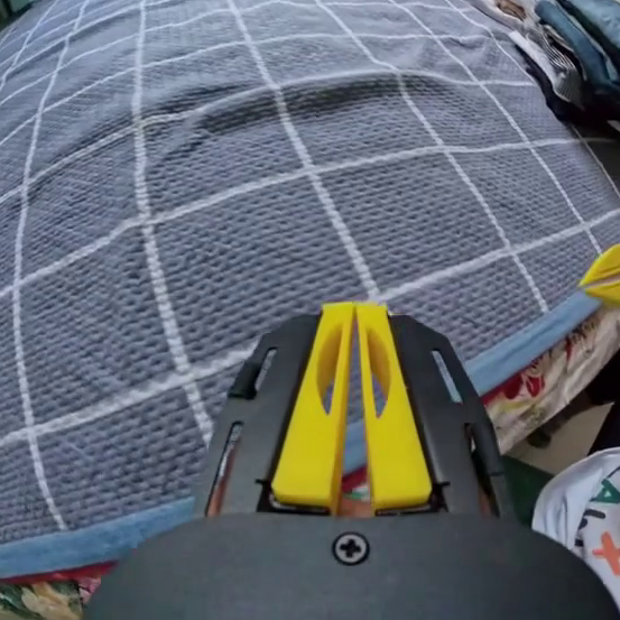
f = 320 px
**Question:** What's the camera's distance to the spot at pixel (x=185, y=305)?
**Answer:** roughly 252 millimeters

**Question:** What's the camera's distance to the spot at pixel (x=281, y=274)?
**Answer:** roughly 267 millimeters

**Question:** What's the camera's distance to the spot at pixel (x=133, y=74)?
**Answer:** roughly 339 millimeters

